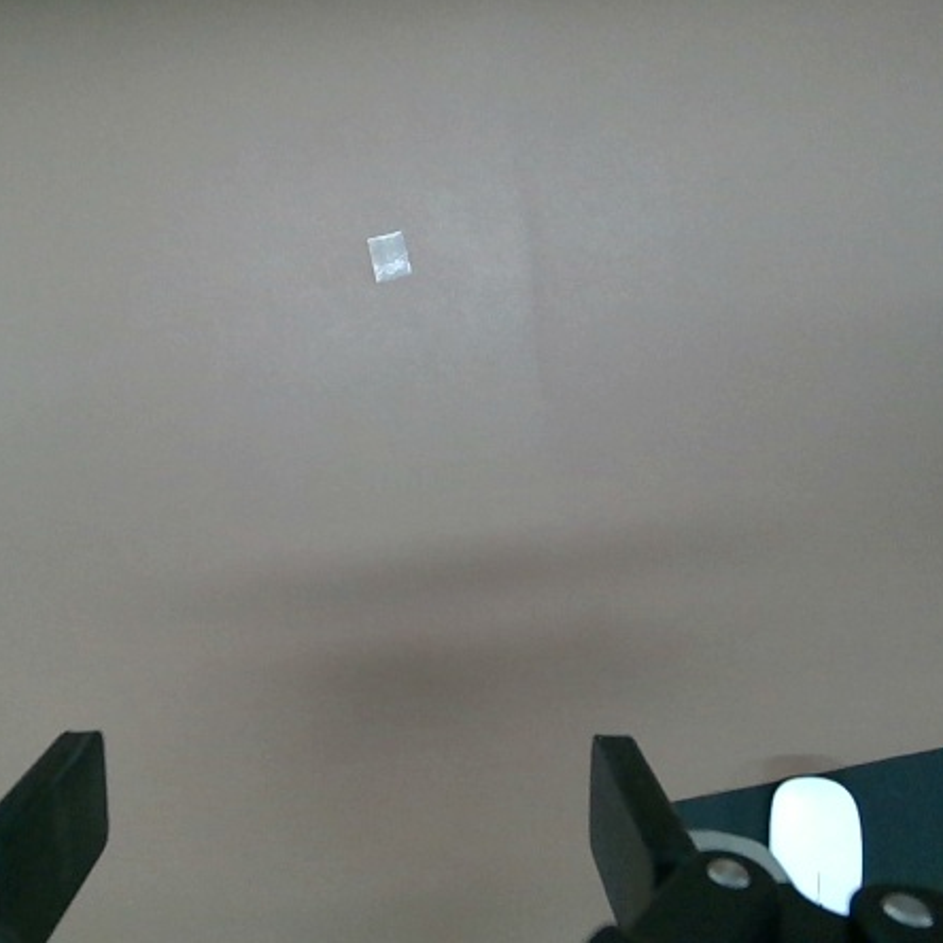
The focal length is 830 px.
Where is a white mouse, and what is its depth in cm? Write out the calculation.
Position in the image: (816, 827)
Endpoints: (769, 846), (861, 846)
Size in pixels = 861 - 769 = 92 px
Actual size: about 5.9 cm
Distance = focal length * actual size / size in pixels = 830 * 5.9 / 92 = 53.2 cm
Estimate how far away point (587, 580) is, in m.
0.558
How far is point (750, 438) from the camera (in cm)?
54.2
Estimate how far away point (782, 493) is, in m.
0.544
